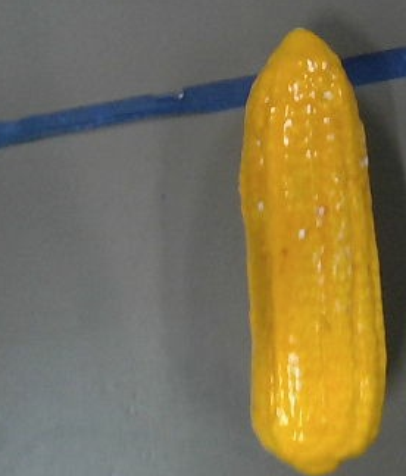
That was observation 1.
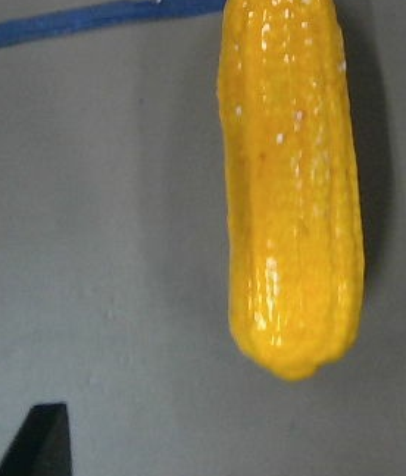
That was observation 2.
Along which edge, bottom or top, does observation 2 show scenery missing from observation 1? bottom
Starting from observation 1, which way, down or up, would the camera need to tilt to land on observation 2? down
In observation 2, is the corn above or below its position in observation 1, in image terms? above
